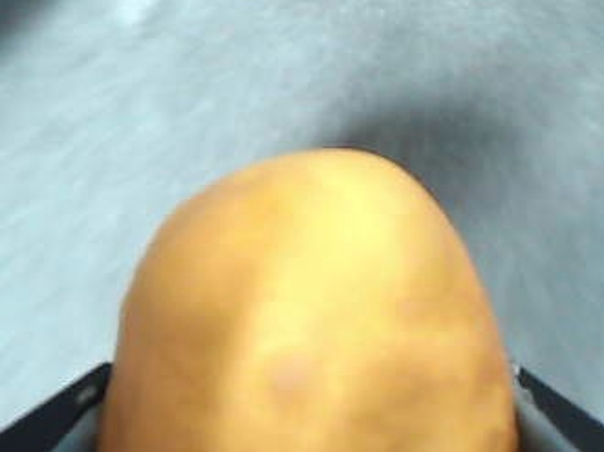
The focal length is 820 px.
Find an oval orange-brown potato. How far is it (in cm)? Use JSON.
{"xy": [306, 438], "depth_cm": 8.8}
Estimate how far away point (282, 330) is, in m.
0.093
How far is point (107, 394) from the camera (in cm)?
11.1
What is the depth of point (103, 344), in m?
0.181
